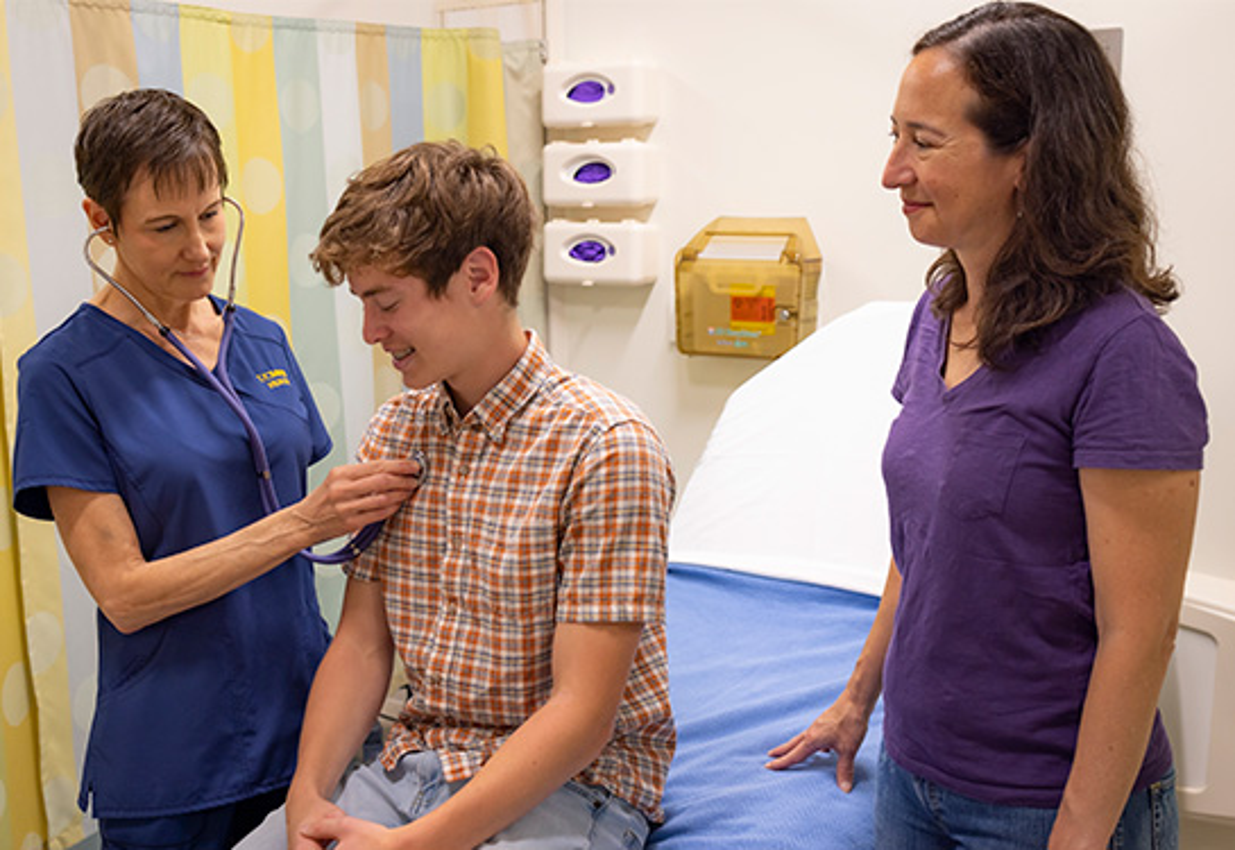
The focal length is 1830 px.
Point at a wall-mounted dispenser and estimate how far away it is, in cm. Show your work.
Position in the image: (746, 286)
Endpoints: (678, 336), (814, 239)
Apparent size = √((814 - 678)² + (336 - 239)²) = 167 px
Physical size ≈ 34.8 cm
Distance = focal length × physical size / apparent size = 1830 × 34.8 / 167 = 381.3 cm
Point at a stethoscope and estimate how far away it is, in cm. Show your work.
Position in the image: (236, 404)
Endpoints: (109, 227), (354, 554)
Apparent size = √((354 - 109)² + (554 - 227)²) = 409 px
Physical size ≈ 51.2 cm
Distance = focal length × physical size / apparent size = 1830 × 51.2 / 409 = 229.1 cm
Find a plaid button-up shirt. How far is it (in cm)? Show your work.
Position in the image: (526, 565)
Endpoints: (531, 334), (581, 778)
Apparent size = √((581 - 531)² + (778 - 334)²) = 447 px
Physical size ≈ 50.0 cm
Distance = focal length × physical size / apparent size = 1830 × 50.0 / 447 = 204.7 cm
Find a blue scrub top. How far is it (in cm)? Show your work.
Position in the image: (182, 499)
Endpoints: (137, 332), (218, 803)
Apparent size = √((218 - 137)² + (803 - 332)²) = 478 px
Physical size ≈ 59.1 cm
Distance = focal length × physical size / apparent size = 1830 × 59.1 / 478 = 226.3 cm
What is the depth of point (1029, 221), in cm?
184.9
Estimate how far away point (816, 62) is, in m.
3.709
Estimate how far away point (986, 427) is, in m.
1.862
